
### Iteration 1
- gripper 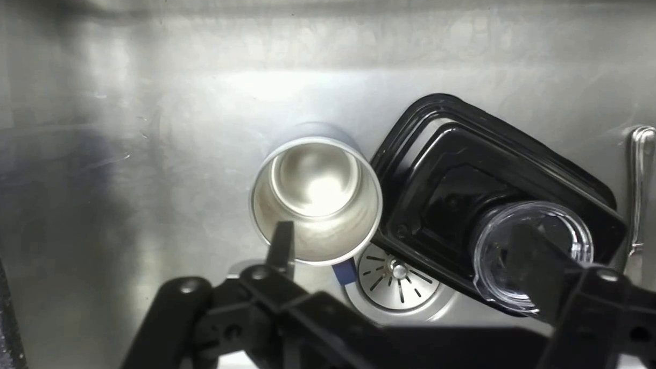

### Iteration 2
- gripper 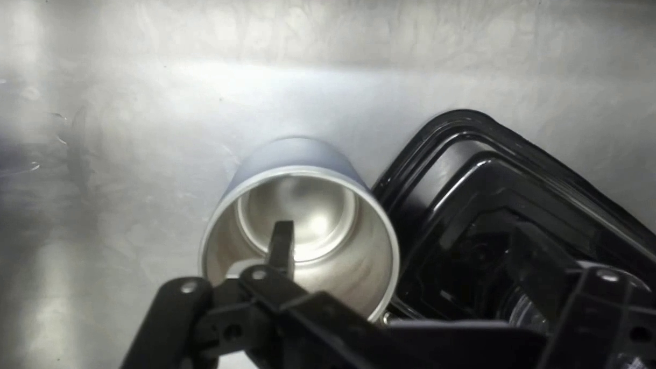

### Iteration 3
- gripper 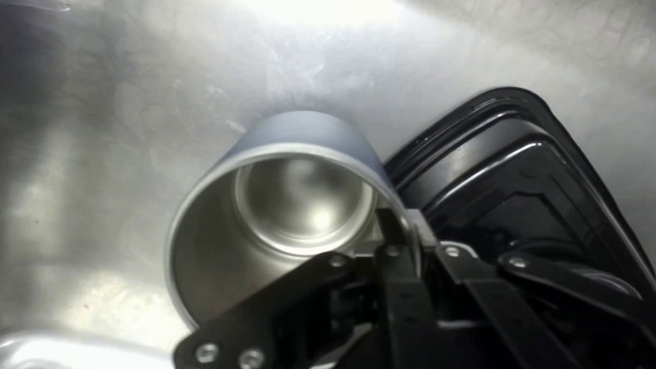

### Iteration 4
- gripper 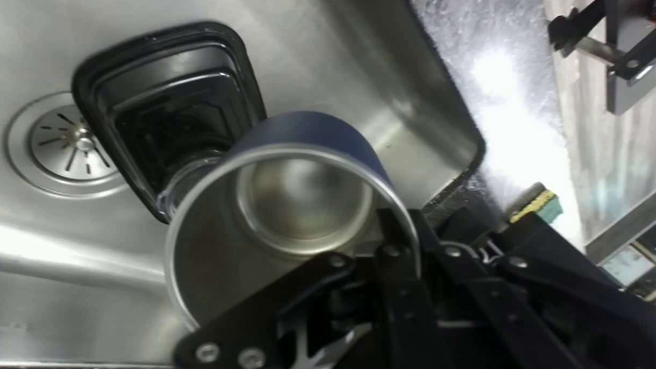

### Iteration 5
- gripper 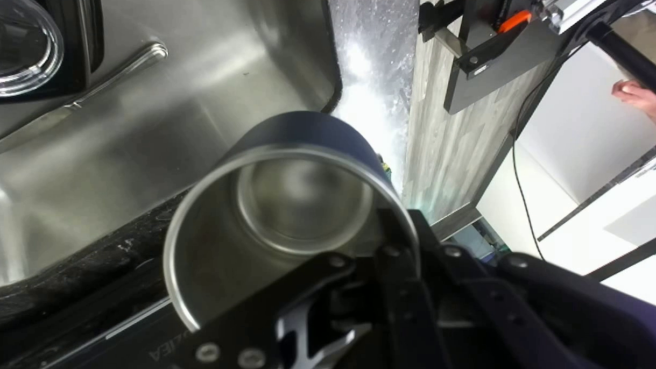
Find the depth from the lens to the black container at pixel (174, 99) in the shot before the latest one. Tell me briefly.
31.1 cm, roughly.
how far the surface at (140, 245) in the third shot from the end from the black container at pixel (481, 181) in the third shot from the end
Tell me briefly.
Just about 22.5 cm.
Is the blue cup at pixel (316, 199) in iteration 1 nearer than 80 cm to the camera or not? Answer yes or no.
yes
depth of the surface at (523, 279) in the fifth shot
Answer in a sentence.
That's 11.4 cm.
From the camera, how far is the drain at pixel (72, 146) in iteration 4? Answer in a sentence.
Its depth is about 34.5 cm.
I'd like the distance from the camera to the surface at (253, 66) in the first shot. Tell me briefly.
32.8 cm.
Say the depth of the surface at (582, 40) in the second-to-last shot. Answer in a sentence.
Its depth is about 47.0 cm.
